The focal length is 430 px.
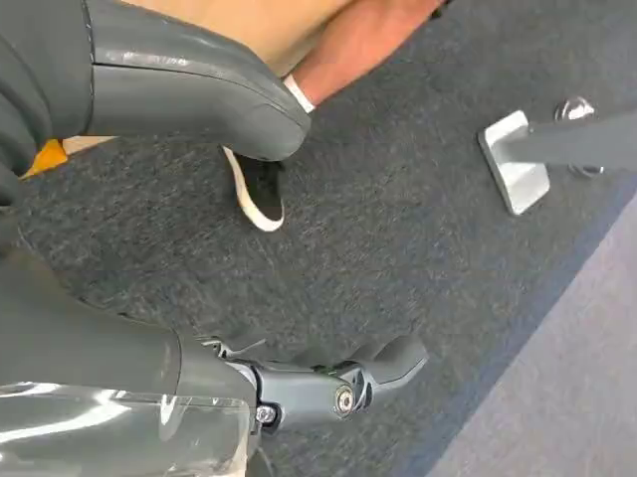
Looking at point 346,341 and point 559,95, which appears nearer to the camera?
point 346,341

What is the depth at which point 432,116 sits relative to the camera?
4.817 feet

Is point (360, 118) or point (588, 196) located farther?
point (588, 196)

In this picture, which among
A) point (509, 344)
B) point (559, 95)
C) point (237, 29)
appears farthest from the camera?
point (559, 95)

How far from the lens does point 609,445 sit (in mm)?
1765

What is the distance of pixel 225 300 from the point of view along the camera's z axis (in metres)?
0.99

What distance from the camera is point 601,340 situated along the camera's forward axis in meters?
1.84

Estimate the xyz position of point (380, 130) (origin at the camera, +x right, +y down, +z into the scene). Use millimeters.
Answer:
(191, -332, 1331)

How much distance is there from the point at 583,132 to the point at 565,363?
2.934 feet

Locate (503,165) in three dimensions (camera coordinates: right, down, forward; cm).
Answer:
(67.4, -26.7, 157.7)

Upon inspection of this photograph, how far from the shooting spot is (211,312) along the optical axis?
0.96 meters

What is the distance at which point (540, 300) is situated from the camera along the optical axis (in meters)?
1.64

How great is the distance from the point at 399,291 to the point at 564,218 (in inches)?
39.25

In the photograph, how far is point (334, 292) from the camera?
1.15 m

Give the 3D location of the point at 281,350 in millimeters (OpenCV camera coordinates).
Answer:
(-91, 273, 1045)

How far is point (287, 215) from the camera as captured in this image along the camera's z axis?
3.632 feet

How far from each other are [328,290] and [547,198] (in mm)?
1151

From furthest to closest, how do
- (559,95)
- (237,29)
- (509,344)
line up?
1. (559,95)
2. (509,344)
3. (237,29)

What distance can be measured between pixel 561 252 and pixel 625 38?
1.56 meters

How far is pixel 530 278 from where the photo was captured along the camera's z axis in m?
1.63

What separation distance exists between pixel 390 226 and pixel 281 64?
555mm

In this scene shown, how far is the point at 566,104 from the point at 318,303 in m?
1.55
